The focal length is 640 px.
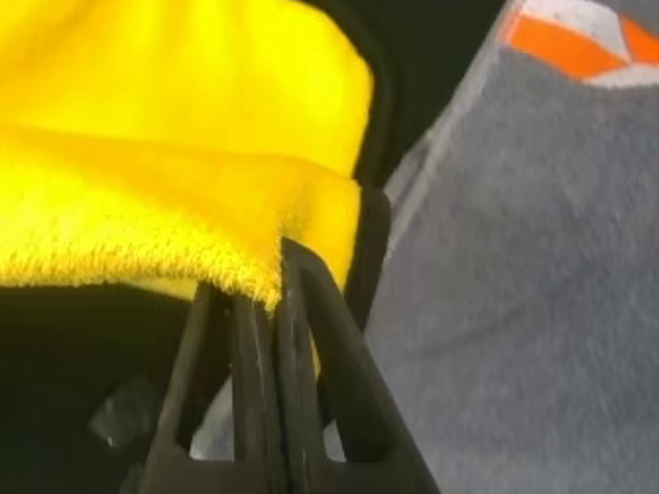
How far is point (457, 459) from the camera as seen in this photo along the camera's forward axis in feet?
0.819

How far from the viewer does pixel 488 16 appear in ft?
0.957

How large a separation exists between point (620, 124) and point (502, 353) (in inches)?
4.09

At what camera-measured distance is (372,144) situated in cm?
26.5

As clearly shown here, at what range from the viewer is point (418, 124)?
0.896 ft

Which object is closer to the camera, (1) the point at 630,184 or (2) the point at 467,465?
(2) the point at 467,465

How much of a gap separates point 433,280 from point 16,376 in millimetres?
164

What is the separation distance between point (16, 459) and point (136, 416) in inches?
1.91

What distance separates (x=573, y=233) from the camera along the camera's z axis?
270 millimetres

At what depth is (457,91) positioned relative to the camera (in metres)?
0.279

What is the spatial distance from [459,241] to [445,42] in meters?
0.088

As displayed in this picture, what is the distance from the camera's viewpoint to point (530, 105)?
0.911 feet

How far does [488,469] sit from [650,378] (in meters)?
0.074

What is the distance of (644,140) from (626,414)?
10.8 cm

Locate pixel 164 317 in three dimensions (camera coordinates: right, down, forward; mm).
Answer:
(-65, 28, 243)

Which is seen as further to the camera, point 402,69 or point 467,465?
point 402,69

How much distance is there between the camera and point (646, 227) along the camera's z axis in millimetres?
280

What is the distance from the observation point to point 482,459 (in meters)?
0.252

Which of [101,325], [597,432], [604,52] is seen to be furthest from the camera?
[604,52]

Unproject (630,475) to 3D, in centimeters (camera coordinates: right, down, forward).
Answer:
(11.3, 8.8, 26.4)

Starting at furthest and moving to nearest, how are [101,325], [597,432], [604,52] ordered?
1. [604,52]
2. [597,432]
3. [101,325]

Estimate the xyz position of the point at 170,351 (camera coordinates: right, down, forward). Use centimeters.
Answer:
(-6.2, 4.1, 24.3)
